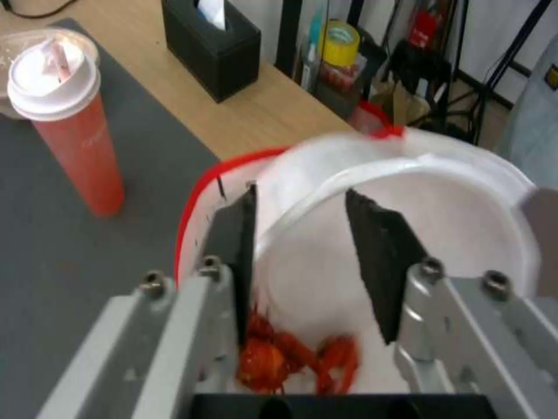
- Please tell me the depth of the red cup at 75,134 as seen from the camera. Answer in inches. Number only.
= 13.6
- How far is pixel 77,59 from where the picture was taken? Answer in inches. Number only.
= 13.3
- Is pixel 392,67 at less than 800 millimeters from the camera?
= No.
